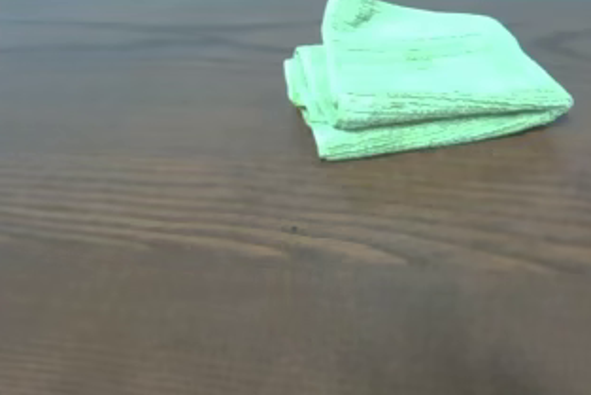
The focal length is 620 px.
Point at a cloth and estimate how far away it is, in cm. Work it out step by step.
Position in the image: (416, 80)
Edges: (288, 81), (520, 48)
Size in the image = √((520 - 288)² + (81 - 48)²) = 234 px
Real size ≈ 15.2 cm
Distance from the camera = focal length · real size / size in the image = 620 · 15.2 / 234 = 40.3 cm
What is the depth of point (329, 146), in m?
0.365
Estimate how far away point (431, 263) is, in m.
0.311
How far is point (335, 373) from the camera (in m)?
0.266
